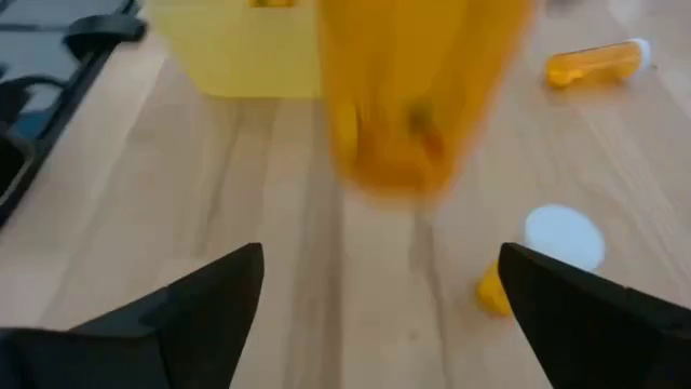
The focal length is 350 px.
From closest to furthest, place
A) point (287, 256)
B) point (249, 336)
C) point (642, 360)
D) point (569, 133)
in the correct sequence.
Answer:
point (642, 360), point (249, 336), point (287, 256), point (569, 133)

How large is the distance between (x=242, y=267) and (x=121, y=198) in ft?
0.491

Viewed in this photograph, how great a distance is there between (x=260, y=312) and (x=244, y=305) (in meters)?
0.077

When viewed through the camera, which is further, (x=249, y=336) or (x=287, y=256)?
(x=287, y=256)

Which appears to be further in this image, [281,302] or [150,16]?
[150,16]

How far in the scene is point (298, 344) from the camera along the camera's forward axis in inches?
6.12

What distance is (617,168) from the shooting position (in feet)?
0.694

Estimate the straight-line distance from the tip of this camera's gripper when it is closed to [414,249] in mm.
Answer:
77

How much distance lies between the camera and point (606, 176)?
208 mm

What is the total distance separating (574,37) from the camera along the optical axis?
288 millimetres

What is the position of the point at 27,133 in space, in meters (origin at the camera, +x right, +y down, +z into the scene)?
(-0.198, -0.039, 0.215)

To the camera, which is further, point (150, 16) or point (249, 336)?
point (150, 16)

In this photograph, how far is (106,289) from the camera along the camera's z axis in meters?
0.168

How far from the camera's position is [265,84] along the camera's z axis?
9.11 inches

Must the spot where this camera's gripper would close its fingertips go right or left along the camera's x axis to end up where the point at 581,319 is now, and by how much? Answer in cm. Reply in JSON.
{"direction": "right", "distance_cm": 3.9}

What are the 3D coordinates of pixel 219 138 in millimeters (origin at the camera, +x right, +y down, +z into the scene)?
(-81, -37, 223)

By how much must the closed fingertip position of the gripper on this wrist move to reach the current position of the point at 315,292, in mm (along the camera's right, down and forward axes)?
(-26, 28, 59)

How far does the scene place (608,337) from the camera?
0.067 m

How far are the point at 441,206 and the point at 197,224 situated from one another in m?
0.134

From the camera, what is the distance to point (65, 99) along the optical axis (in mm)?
242

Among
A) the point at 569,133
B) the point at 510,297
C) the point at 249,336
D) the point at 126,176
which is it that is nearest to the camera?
the point at 510,297

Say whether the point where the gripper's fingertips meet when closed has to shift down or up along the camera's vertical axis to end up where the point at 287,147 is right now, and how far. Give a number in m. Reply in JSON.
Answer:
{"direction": "up", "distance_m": 0.049}

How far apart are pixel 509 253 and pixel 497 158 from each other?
5.07 inches

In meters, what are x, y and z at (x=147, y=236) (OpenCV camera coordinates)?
(-0.106, 0.021, 0.184)

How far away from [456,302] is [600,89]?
0.203 m

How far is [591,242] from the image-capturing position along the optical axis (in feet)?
0.384

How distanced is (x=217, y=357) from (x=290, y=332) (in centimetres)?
8.4
